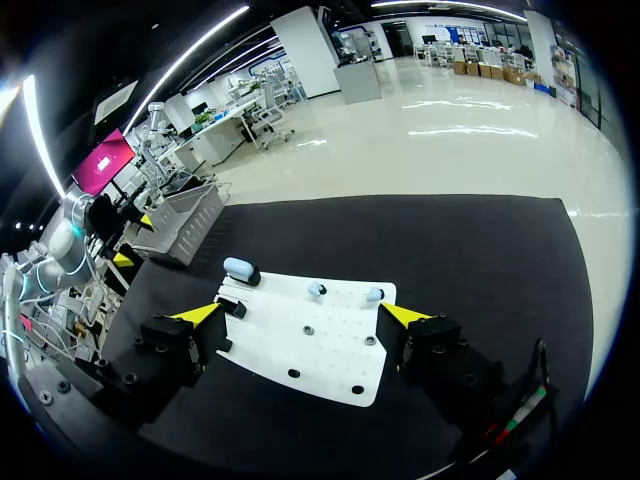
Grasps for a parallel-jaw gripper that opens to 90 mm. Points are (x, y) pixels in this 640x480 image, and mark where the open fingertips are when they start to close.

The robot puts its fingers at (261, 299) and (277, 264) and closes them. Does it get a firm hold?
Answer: No

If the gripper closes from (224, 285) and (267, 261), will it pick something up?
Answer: Yes

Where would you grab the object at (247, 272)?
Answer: [[237, 287], [251, 261]]

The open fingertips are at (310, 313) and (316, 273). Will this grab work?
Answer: Yes

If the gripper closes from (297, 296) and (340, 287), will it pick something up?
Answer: Yes

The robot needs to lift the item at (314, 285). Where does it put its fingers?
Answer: [[314, 304], [322, 280]]

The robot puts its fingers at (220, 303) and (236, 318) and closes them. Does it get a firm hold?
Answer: No

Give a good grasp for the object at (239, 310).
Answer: [[235, 304], [252, 323]]

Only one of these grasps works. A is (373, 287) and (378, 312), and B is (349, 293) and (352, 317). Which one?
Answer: A

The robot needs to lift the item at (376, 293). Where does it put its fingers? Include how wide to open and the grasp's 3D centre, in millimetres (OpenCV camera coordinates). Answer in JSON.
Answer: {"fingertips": [[361, 304], [391, 294]], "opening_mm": 40, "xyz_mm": [84, 81, 244]}

